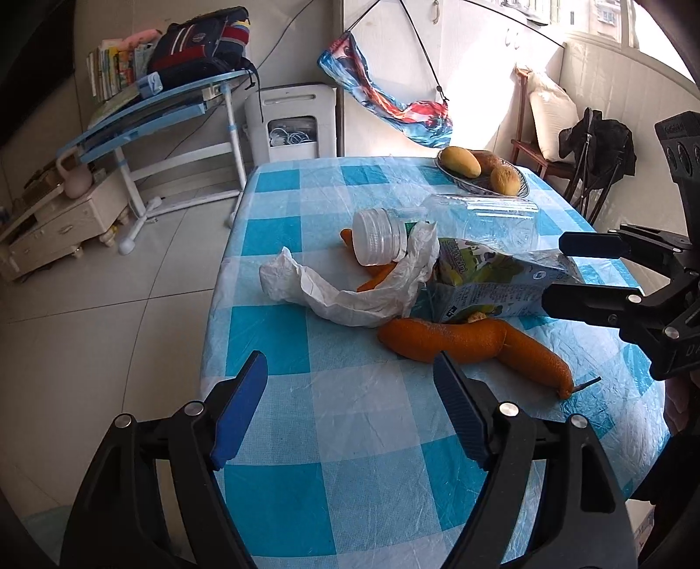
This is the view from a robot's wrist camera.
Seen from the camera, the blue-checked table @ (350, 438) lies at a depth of 13.0 cm.
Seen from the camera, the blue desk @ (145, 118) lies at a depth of 58.5 cm.
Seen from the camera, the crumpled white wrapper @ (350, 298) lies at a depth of 16.0 cm.
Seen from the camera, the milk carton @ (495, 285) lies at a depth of 15.3 cm.
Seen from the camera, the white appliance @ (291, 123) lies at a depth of 92.6 cm.
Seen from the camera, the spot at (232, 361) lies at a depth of 15.8 cm.
